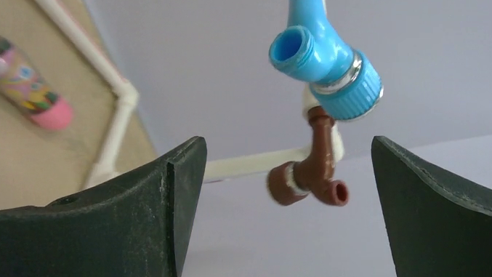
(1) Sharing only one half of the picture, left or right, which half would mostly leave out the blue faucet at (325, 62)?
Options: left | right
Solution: left
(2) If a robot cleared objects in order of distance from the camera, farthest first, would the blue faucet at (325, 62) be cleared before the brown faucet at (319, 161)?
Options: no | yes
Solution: no
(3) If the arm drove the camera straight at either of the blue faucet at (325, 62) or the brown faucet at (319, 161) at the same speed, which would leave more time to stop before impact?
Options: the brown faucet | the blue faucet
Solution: the brown faucet
